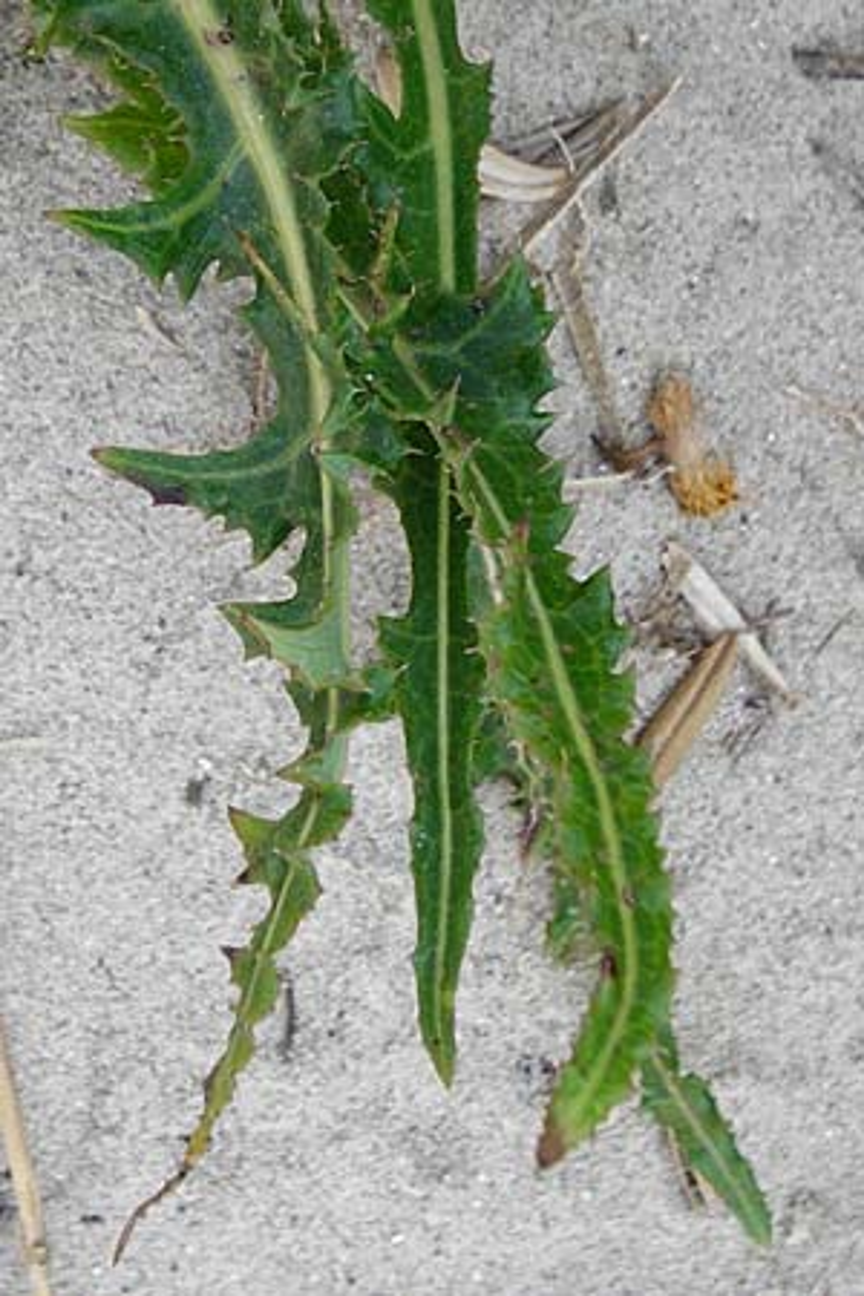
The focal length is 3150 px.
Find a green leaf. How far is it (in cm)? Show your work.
Pixel: (554, 672)
Opposite edges: (468, 300), (623, 1095)
Size in the image = sqrt((623 - 468)^2 + (1095 - 300)^2) = 810 px
Real size: about 12.8 cm
Depth = focal length * real size / size in the image = 3150 * 12.8 / 810 = 49.8 cm
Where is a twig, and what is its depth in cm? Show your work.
Pixel: (588, 352)
Opposite edges: (563, 263), (617, 447)
Size in the image = sqrt((617 - 563)^2 + (447 - 263)^2) = 192 px
Real size: about 3.6 cm
Depth = focal length * real size / size in the image = 3150 * 3.6 / 192 = 59.1 cm
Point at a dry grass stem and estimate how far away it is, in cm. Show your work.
Pixel: (689, 709)
Opposite edges: (652, 773), (732, 635)
Size in the image = sqrt((732 - 652)^2 + (773 - 635)^2) = 160 px
Real size: about 3.1 cm
Depth = focal length * real size / size in the image = 3150 * 3.1 / 160 = 61.0 cm
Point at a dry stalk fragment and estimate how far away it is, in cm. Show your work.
Pixel: (721, 614)
Opposite edges: (666, 545), (796, 701)
Size in the image = sqrt((796 - 666)^2 + (701 - 545)^2) = 203 px
Real size: about 3.9 cm
Depth = focal length * real size / size in the image = 3150 * 3.9 / 203 = 60.5 cm
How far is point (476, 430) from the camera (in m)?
0.510
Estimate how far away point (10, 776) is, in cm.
59.2
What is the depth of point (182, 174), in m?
0.503
